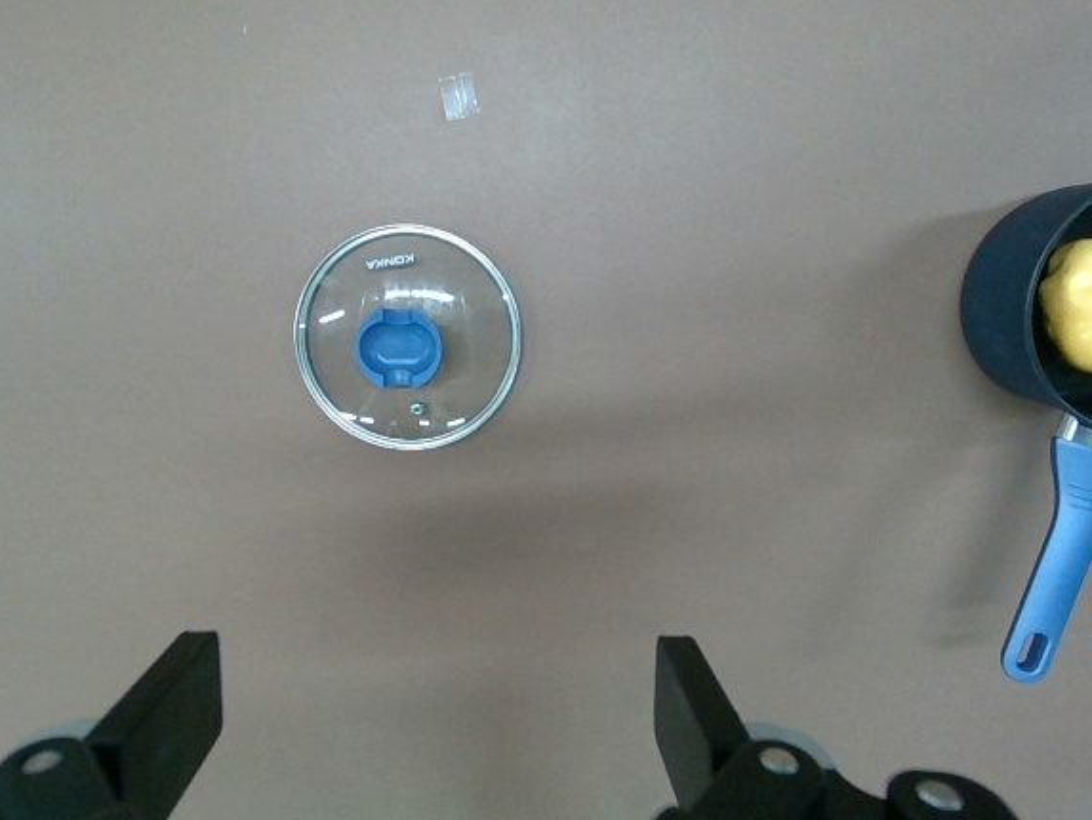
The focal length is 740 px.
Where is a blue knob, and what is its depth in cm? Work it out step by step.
Position in the image: (399, 348)
Edges: (357, 348), (441, 348)
Size in pixels = 441 − 357 = 84 px
Actual size ≈ 5.9 cm
Distance from the camera = focal length × actual size ÷ size in pixels = 740 × 5.9 ÷ 84 = 52.0 cm
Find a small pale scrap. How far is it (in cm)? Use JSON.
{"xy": [458, 94], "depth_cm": 53.2}
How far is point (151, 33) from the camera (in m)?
0.535
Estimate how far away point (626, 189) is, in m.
0.537
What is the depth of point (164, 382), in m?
0.578
